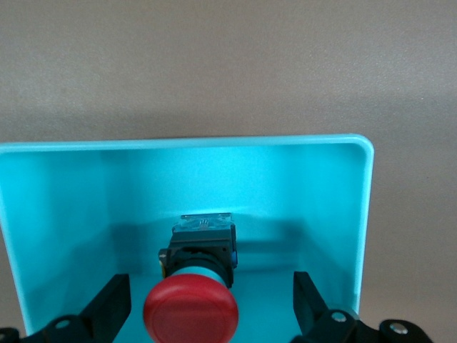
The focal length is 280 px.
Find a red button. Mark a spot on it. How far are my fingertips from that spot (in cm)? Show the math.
Where the fingertips would meet: at (213, 279), depth: about 16.4 cm
Red button: at (189, 307), depth: about 10.7 cm
Ahead = object depth - fingertip depth = 10.7 - 16.4 = -5.7 cm
Right of the fingertips: about -0.6 cm
Down from the fingertips: about -1.1 cm
Total distance = sqrt(ahead^2 + right^2 + down^2) = sqrt((-5.7)^2 + (-0.6)^2 + (-1.1)^2) = 5.8 cm
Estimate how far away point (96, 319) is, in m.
0.12
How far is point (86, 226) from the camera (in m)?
0.16
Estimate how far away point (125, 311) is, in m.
0.14
